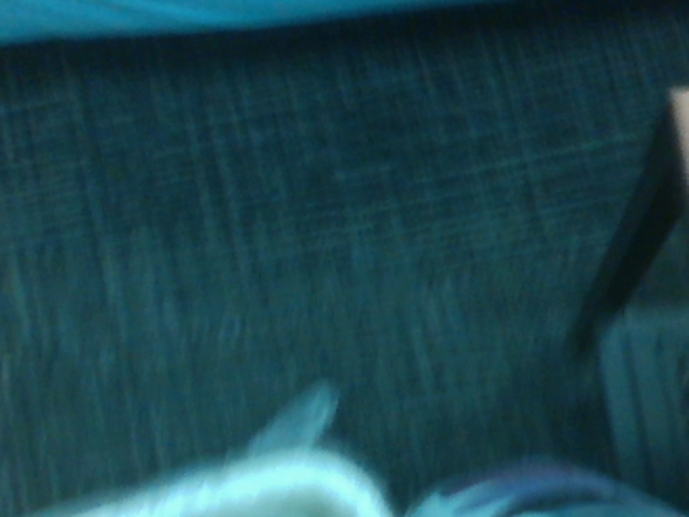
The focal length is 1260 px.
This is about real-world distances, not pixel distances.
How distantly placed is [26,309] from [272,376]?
0.669 ft

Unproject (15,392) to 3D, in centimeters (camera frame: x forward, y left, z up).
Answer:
(98.2, 25.5, -10.5)

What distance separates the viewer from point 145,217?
1.015 m

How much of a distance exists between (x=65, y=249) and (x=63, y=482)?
186 millimetres

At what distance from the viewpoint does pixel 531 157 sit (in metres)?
1.005

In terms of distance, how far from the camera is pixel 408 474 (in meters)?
0.941

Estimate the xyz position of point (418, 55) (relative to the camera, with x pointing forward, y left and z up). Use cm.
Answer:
(103.6, -6.0, 16.5)

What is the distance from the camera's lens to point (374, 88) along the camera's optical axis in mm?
1031

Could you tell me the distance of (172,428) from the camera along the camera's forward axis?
96.6 cm

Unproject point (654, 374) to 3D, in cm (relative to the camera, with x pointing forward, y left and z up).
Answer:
(82.0, -20.1, -7.5)

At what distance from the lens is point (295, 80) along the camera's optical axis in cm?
103.9

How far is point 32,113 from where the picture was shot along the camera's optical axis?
3.436ft

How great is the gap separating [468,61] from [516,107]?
0.181ft

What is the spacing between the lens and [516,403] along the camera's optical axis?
950 millimetres

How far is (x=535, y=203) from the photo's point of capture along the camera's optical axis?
0.994m

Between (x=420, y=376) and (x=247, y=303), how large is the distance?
0.484ft

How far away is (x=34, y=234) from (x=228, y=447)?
236 millimetres

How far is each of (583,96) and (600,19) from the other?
6.8 cm
